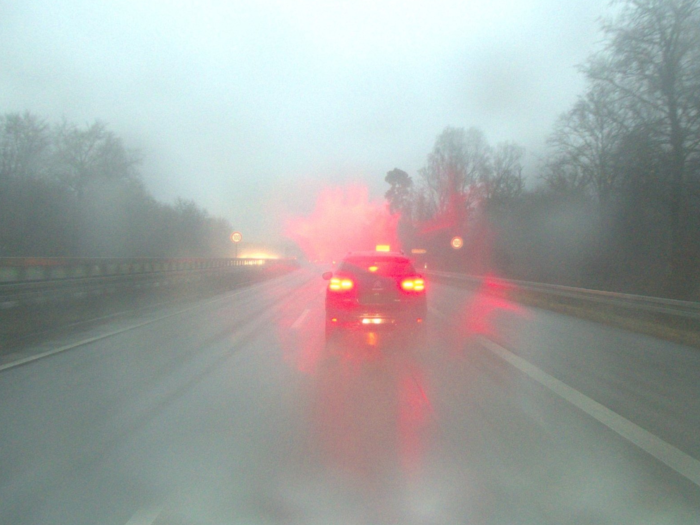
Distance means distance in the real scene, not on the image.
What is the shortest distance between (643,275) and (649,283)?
357 mm

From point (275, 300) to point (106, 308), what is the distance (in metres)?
29.4

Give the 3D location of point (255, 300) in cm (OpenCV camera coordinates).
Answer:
(-615, 239, 4769)

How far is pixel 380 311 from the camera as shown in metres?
11.4

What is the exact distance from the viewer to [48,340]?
13.8 metres

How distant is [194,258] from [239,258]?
2.87 m

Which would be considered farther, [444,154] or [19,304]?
[444,154]

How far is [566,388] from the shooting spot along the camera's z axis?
8805mm

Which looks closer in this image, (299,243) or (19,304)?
(19,304)

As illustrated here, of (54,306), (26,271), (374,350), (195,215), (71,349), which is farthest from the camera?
(195,215)

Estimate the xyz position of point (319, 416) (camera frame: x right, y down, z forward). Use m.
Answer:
(-0.30, 1.45, 7.17)

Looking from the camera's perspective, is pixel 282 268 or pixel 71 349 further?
pixel 282 268

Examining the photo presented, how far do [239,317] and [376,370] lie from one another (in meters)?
37.1

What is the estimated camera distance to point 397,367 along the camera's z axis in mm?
11465

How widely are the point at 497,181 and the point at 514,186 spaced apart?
114cm

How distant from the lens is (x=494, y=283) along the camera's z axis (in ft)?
156

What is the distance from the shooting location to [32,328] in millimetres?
12973

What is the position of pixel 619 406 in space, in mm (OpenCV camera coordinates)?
(2857, 1450, 7580)

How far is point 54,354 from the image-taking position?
11.5 metres

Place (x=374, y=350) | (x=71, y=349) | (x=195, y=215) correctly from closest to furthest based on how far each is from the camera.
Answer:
(x=374, y=350), (x=71, y=349), (x=195, y=215)

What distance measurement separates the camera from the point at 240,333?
47.6 m

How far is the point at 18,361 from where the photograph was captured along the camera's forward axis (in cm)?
1045

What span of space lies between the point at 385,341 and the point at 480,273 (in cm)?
3715
